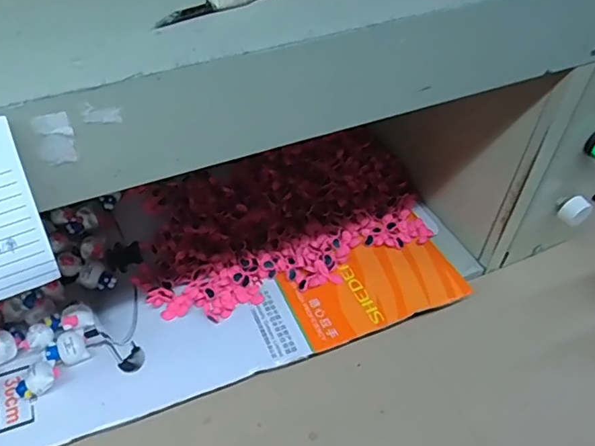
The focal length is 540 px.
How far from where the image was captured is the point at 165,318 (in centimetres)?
45.9

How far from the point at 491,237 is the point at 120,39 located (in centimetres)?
37.3

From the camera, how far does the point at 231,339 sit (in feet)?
1.474

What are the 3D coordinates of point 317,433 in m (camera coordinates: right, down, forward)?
(0.015, 0.160, 0.411)

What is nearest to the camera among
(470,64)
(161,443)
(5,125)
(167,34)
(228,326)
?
(5,125)

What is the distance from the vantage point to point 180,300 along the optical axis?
469 millimetres

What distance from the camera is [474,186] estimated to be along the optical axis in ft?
1.667

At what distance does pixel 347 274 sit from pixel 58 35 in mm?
327

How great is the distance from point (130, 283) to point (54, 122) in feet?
0.915

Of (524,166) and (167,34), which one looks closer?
(167,34)

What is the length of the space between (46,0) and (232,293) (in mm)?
278

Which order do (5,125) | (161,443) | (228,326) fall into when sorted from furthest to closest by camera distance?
(228,326), (161,443), (5,125)

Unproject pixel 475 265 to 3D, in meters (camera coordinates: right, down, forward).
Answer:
(0.168, 0.041, 0.530)

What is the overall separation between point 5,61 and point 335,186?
1.219 ft

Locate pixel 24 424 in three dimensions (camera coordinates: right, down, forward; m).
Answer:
(-0.205, 0.152, 0.388)

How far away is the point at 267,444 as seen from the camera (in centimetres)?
40.3

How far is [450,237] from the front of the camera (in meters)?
0.550

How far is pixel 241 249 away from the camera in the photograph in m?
0.502

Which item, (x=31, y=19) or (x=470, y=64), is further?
(x=470, y=64)

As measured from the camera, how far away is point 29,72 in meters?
0.232

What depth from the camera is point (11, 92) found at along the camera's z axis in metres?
0.221

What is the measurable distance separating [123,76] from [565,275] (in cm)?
48.4

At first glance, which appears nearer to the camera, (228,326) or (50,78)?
(50,78)
